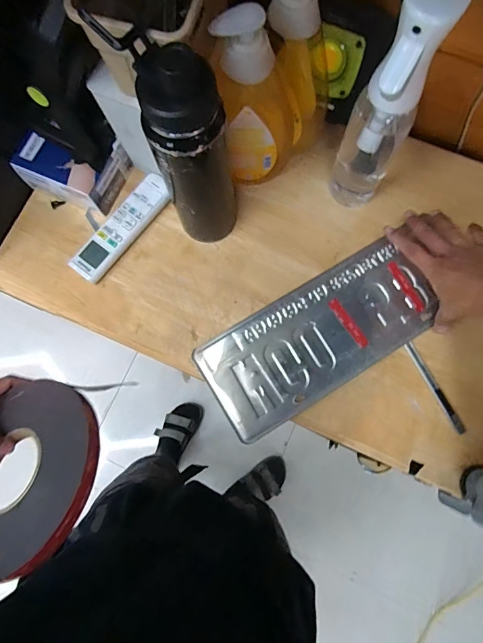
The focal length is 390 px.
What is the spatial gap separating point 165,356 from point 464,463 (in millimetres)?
404

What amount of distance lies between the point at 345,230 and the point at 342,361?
0.623 feet

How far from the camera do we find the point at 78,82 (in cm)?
44.3

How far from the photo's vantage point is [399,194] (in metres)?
0.569

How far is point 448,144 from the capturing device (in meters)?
0.611

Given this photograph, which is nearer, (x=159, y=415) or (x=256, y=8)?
(x=256, y=8)

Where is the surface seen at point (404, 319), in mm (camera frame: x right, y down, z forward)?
(220, -2, 521)

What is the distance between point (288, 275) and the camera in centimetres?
54.6

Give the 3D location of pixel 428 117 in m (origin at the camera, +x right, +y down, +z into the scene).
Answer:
(0.281, -0.306, 0.582)

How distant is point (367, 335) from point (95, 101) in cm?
43.6

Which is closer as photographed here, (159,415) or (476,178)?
(476,178)

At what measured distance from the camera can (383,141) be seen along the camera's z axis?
1.476ft

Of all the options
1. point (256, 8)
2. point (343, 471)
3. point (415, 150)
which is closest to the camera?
point (256, 8)

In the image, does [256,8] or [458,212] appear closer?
[256,8]

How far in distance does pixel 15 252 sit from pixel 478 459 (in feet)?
2.223

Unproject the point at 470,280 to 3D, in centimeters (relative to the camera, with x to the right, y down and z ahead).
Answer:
(24.2, -4.3, 40.8)

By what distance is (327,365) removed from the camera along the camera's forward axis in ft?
1.658

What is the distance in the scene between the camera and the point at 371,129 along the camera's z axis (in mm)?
441

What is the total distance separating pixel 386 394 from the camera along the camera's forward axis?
50.7 centimetres

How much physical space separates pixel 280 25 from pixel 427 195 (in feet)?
1.026

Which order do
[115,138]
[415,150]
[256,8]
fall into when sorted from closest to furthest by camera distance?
[256,8] → [115,138] → [415,150]

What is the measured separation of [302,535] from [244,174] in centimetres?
119.1

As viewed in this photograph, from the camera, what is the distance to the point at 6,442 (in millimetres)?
425
